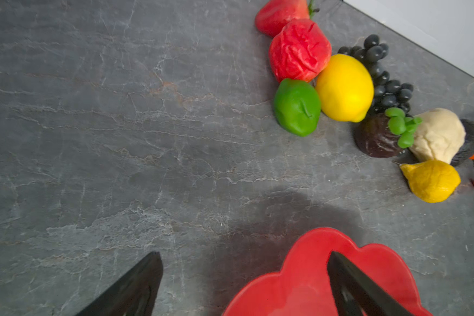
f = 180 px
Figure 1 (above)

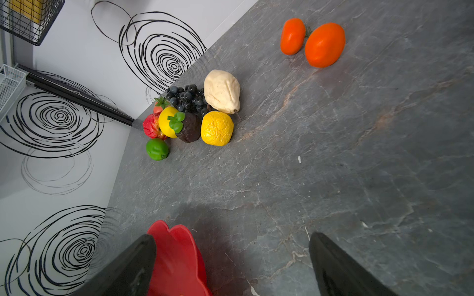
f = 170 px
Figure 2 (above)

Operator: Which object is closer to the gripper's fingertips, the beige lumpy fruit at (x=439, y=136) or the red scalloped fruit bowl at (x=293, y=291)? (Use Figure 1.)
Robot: red scalloped fruit bowl
